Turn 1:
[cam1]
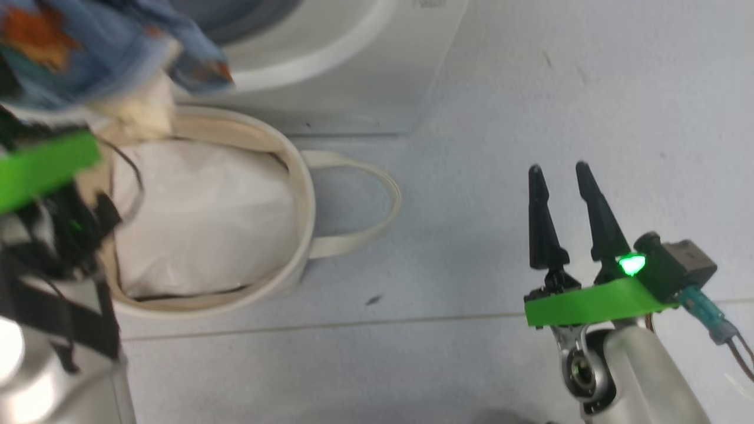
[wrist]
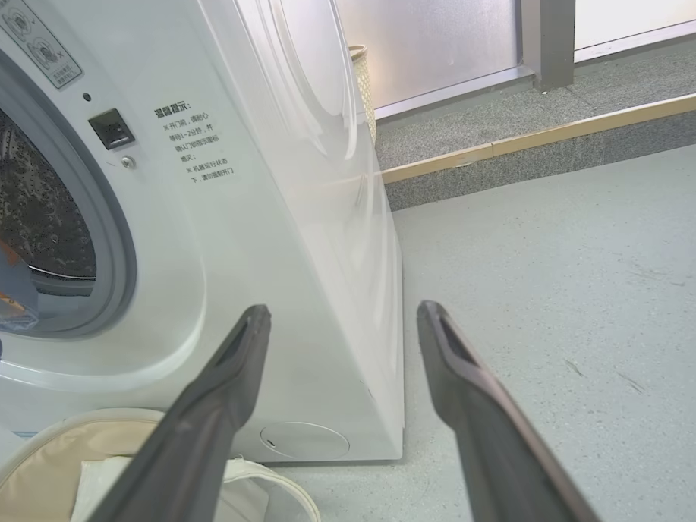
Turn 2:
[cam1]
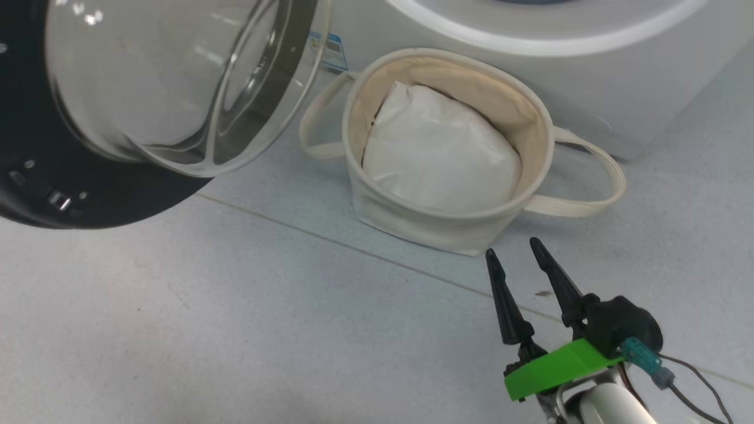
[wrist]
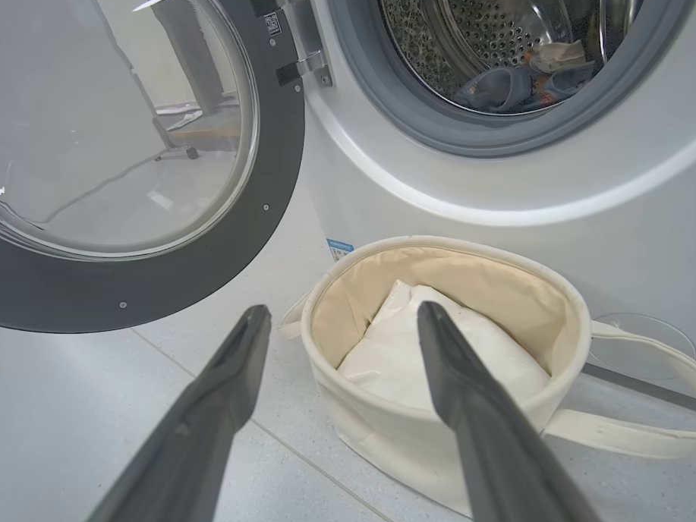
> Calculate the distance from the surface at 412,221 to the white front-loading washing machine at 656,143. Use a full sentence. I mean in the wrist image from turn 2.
The direct distance between the surface at 412,221 and the white front-loading washing machine at 656,143 works out to 29 centimeters.
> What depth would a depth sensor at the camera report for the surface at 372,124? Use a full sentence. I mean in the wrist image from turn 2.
From the lens, the surface at 372,124 is about 50 centimeters away.
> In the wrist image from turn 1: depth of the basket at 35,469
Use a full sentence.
The z-distance from the camera to the basket at 35,469 is 45 centimeters.
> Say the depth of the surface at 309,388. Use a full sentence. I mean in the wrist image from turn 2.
The surface at 309,388 sits 62 centimeters from the camera.
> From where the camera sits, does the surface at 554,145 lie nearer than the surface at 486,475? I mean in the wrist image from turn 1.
no
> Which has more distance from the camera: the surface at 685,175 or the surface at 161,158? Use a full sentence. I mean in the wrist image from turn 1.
Between the surface at 161,158 and the surface at 685,175, the greater distance from the camera belongs to the surface at 685,175.
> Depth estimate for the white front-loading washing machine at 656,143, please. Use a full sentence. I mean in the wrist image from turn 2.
The camera sees the white front-loading washing machine at 656,143 at a depth of 31 centimeters.
